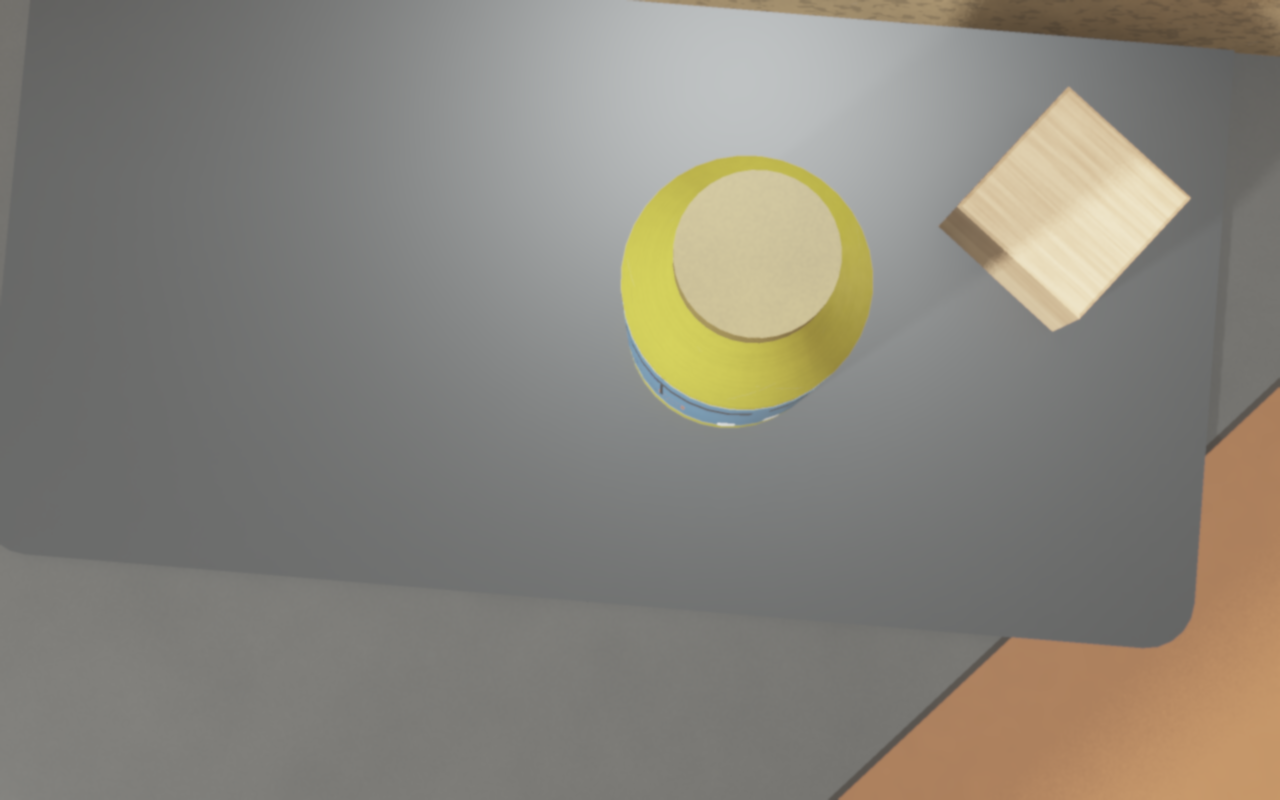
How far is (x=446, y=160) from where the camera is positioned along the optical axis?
576 mm

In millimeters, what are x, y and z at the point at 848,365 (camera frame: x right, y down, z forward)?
(51, -8, 572)

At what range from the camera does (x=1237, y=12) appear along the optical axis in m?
0.536

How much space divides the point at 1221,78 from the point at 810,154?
0.335 ft

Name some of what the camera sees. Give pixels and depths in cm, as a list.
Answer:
- bottle (743, 289): 41.9 cm

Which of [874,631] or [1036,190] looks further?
[874,631]

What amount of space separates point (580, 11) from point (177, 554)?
16.5cm

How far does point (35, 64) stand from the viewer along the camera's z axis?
577mm

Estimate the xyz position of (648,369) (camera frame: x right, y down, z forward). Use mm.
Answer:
(2, -6, 498)

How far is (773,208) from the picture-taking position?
16.52 inches

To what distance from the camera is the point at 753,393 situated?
0.459 m

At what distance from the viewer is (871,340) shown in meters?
0.573

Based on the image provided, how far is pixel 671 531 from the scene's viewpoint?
57.1 cm

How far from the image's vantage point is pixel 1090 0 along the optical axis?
0.537 m

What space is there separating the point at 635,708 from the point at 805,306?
0.180 meters

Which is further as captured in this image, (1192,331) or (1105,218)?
(1192,331)

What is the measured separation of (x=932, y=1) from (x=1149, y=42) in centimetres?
6.1
